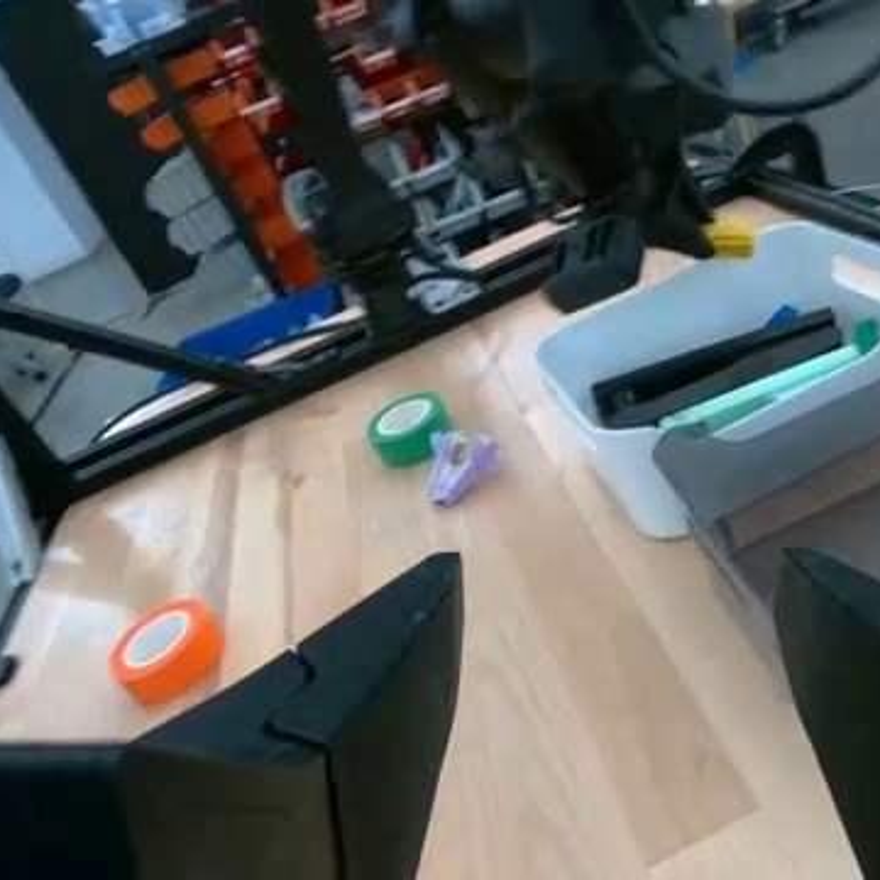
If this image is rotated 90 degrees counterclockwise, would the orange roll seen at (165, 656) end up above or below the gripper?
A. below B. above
A
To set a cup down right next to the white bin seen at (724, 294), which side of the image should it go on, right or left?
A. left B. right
B
